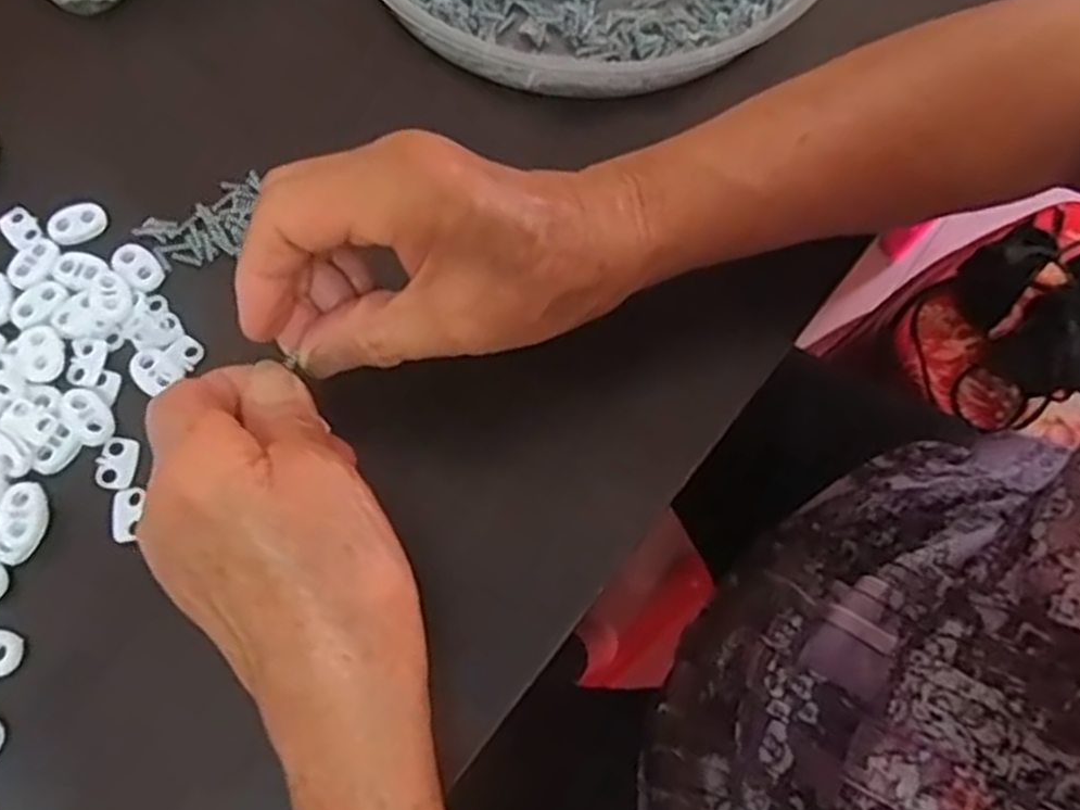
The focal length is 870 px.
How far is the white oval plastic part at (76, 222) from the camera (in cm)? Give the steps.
Opposite edges: (46, 233), (107, 216)
Real size ~ 2.5 cm
Apparent size = sqrt((107 - 46)**2 + (233 - 216)**2) = 63 px
Distance from the camera = focal length * real size / apparent size = 870 * 2.5 / 63 = 34.5 cm
